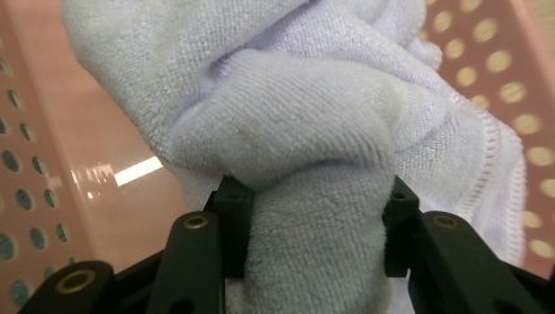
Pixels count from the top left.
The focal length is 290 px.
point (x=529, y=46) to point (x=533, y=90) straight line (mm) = 19
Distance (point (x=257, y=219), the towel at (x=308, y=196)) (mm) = 15
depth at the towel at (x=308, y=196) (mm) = 68
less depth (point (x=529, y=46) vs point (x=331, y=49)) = point (x=331, y=49)
